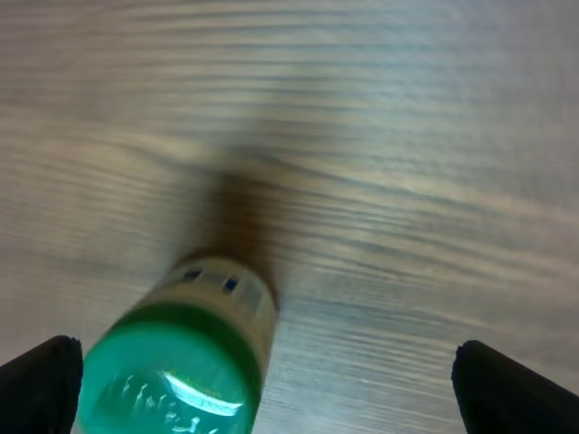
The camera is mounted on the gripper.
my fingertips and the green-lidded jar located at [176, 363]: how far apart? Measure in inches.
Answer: 2.0 in
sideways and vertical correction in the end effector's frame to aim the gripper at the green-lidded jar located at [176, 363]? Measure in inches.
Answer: 1.3 in to the left, 1.1 in down
